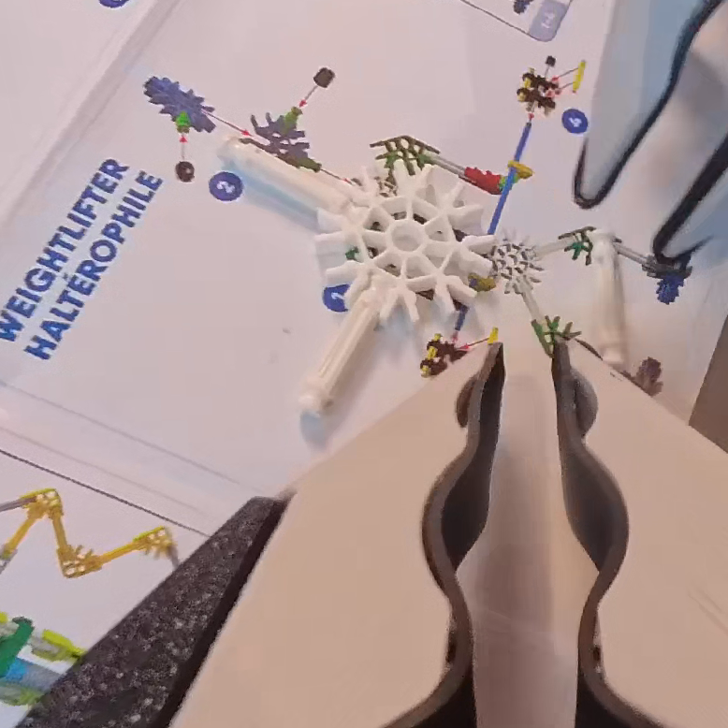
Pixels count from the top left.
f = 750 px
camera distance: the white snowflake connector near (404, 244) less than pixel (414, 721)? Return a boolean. false
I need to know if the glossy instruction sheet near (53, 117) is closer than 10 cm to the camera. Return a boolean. false
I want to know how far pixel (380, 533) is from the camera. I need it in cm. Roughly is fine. 9 cm
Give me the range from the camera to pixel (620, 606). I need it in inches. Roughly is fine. 3 in
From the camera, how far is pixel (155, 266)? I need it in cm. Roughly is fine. 17 cm
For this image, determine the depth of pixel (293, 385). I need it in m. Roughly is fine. 0.16 m
